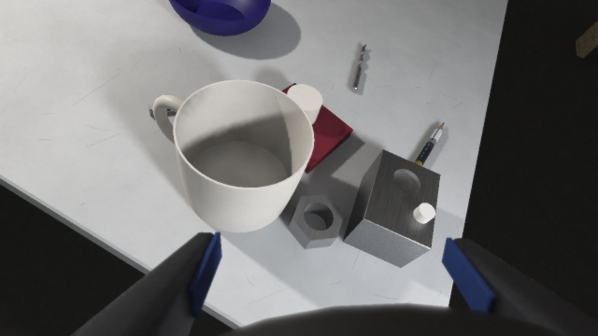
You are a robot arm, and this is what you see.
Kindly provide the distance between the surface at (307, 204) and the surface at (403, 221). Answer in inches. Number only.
2.9

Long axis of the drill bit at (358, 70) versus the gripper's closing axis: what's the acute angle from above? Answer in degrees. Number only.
76

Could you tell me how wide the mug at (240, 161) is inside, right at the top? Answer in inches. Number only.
3.6

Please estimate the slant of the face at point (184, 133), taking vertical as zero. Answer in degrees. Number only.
1

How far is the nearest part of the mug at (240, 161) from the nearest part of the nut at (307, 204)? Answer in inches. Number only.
0.3

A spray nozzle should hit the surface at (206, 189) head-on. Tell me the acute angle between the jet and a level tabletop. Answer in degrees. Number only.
1

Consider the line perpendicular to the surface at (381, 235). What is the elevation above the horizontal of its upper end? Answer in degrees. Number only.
0

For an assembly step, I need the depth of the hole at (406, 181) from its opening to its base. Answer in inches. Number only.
0.2

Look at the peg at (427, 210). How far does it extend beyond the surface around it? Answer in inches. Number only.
0.4

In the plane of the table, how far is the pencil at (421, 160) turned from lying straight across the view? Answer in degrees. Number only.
54

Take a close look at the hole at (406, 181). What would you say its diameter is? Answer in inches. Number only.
0.9

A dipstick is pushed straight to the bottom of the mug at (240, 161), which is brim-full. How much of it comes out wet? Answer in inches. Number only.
2.8

